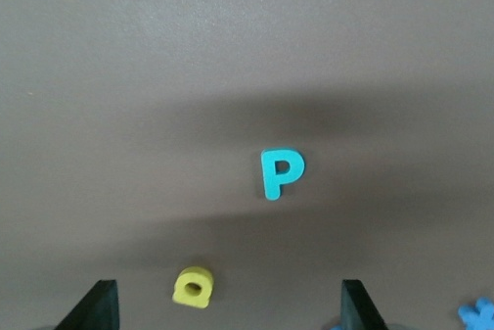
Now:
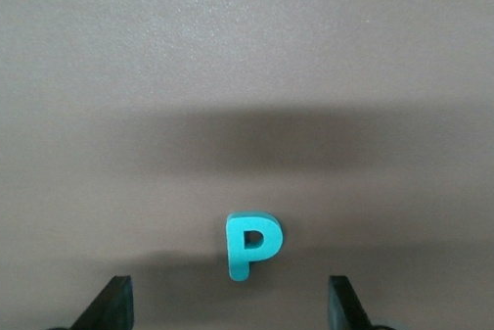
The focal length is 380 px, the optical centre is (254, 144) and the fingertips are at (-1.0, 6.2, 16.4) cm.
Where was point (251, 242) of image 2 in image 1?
[280, 170]
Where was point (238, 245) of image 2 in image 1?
[270, 172]
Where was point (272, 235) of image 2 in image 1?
[296, 163]
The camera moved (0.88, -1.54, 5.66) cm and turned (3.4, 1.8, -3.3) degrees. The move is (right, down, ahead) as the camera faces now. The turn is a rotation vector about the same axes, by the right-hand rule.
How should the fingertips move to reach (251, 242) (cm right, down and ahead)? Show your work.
Match in image 1: (280, 170)
Lens distortion: small
Corrected for the turn = (280, 170) rotated by (-3.4, -1.8, 3.3) degrees = (266, 194)
Shift in y = 194 − 242 = -48 px
Pixels from centre = 194 − 144 = 50 px
Depth = (focal length × move down − pixels from centre × move ahead) / shift = (380 × (-1.54) − 50 × 5.66) / (-48) = (-585.2 − 283) / (-48) = -868.2 / (-48) = 18.1 cm
Right of the camera = (x − centre x) × depth / focal length = (251 − 254) × 18.1 / 380 = -0.1 cm
Down from the camera = (y − centre y) × depth / focal length = (242 − 144) × 18.1 / 380 = 4.7 cm
From the fingertips = (right, down, depth) − fingertips = (-0.1, 4.7, 18.1) − (-1.0, 6.2, 16.4) = (0.9, -1.5, 1.7) cm
Between the fingers? no
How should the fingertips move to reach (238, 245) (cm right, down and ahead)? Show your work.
Match in image 1: (270, 172)
Lens distortion: small
Corrected for the turn = (270, 172) rotated by (-3.4, -1.8, 3.3) degrees = (256, 195)
Shift in y = 195 − 245 = -50 px
Pixels from centre = 195 − 144 = 51 px
Depth = (focal length × move down − pixels from centre × move ahead) / shift = (380 × (-1.54) − 51 × 5.66) / (-50) = (-585.2 − 288.66) / (-50) = -873.86 / (-50) = 17.5 cm
Right of the camera = (x − centre x) × depth / focal length = (238 − 254) × 17.5 / 380 = -0.7 cm
Down from the camera = (y − centre y) × depth / focal length = (245 − 144) × 17.5 / 380 = 4.7 cm
From the fingertips = (right, down, depth) − fingertips = (-0.7, 4.7, 17.5) − (-1.0, 6.2, 16.4) = (0.3, -1.5, 1.1) cm
Between the fingers? maybe
